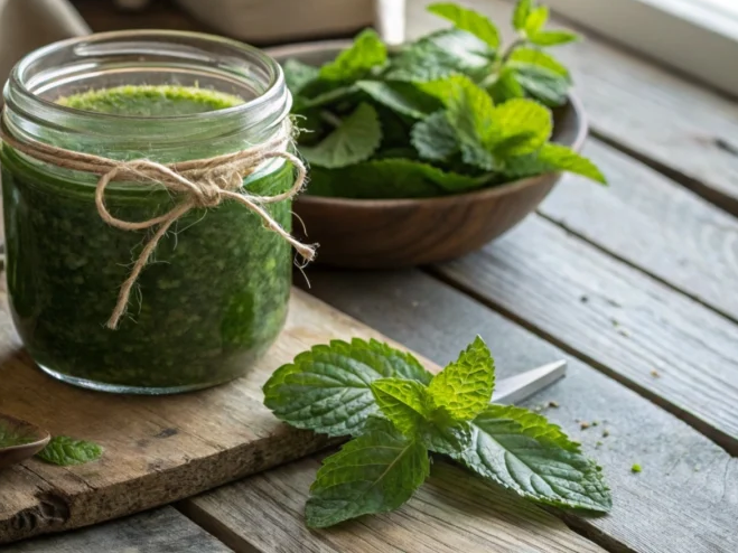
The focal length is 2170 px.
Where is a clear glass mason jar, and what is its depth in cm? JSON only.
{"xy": [199, 251], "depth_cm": 61.8}
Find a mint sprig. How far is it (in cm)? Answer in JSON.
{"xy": [422, 430], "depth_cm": 61.0}
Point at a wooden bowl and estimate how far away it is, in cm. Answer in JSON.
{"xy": [419, 217], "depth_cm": 70.3}
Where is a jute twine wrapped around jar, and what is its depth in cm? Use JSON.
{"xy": [181, 183], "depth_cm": 60.1}
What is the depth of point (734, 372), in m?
0.685
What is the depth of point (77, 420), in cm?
62.9
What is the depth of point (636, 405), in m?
0.666
